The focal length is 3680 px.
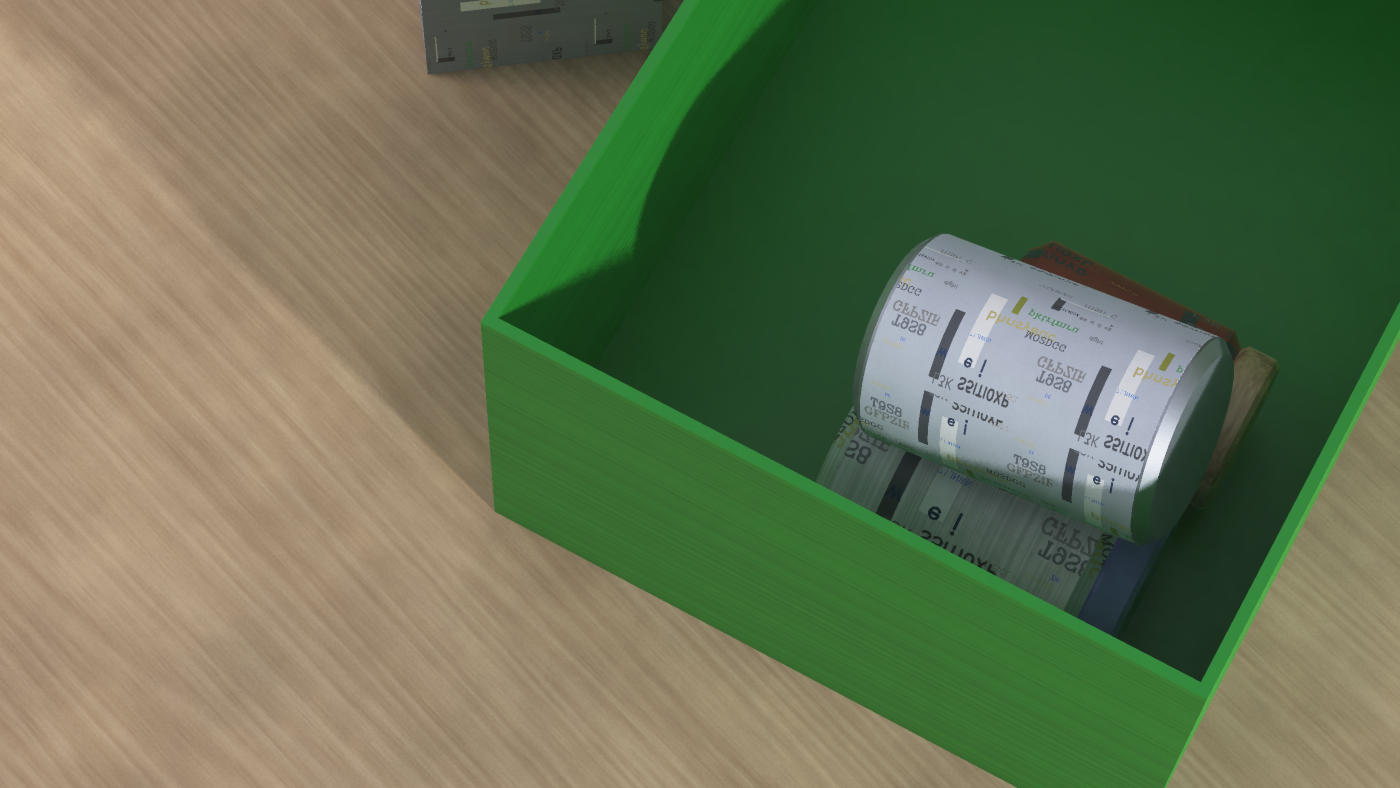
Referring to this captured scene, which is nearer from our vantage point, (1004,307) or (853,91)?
(1004,307)

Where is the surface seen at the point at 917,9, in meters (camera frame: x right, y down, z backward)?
(0.084, -0.149, -1.423)

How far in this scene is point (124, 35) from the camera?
1.413 metres

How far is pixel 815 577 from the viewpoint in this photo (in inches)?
48.32

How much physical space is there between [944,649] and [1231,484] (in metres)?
0.177

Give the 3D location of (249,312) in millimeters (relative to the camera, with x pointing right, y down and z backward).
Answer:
(-168, -30, -1369)

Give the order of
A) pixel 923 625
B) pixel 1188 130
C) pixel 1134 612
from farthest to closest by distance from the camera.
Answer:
pixel 1188 130 > pixel 1134 612 > pixel 923 625

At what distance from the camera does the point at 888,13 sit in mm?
1422

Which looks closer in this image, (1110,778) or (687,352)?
(1110,778)

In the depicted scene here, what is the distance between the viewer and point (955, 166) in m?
1.397

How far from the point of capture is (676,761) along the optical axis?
1306mm

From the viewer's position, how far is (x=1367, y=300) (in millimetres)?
1379

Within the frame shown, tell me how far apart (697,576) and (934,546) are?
15.0 centimetres

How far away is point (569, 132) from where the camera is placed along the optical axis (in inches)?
55.19

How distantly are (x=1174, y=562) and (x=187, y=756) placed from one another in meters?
0.361

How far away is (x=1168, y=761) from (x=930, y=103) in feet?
1.030

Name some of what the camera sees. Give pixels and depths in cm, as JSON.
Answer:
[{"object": "can", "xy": [1043, 387], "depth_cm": 120.1}]

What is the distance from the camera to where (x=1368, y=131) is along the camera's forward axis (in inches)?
55.39
